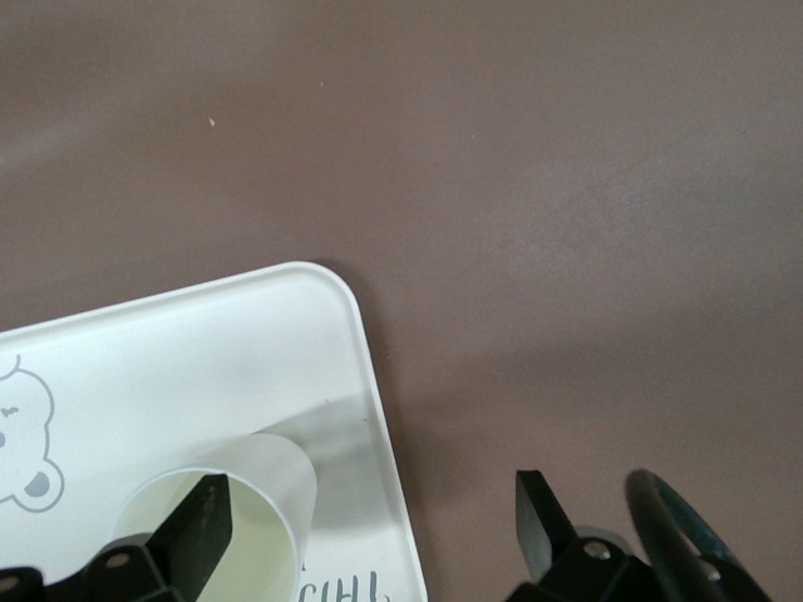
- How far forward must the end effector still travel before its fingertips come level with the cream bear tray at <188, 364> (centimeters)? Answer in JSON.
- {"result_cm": 10.9}
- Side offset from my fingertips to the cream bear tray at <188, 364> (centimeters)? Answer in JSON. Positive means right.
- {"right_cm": -10.8}
